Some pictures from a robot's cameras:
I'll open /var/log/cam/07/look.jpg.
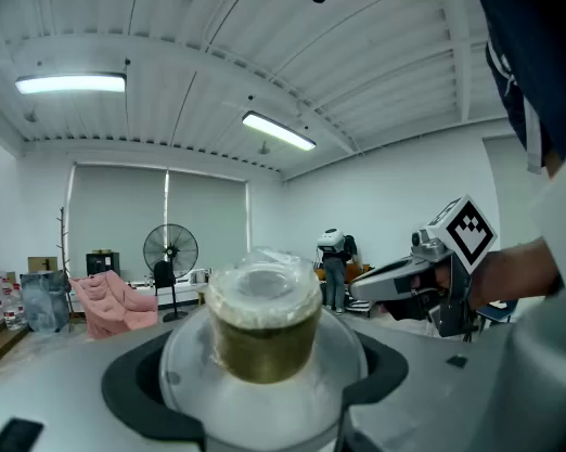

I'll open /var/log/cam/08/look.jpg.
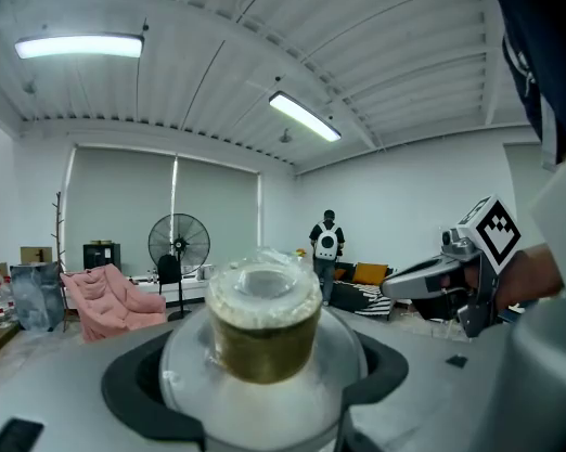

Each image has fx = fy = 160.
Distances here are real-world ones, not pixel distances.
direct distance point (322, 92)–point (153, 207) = 2.96 m
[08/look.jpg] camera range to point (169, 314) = 1.86 m
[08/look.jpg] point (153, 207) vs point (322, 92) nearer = point (322, 92)
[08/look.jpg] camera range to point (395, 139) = 2.52 m
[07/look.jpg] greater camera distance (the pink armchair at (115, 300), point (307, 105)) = point (307, 105)
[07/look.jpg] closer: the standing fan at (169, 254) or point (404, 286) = point (404, 286)
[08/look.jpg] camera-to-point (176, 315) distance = 1.83 m
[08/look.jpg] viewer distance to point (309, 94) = 1.88 m
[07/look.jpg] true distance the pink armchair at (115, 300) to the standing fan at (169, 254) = 1.00 m
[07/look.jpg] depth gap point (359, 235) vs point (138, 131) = 1.19 m
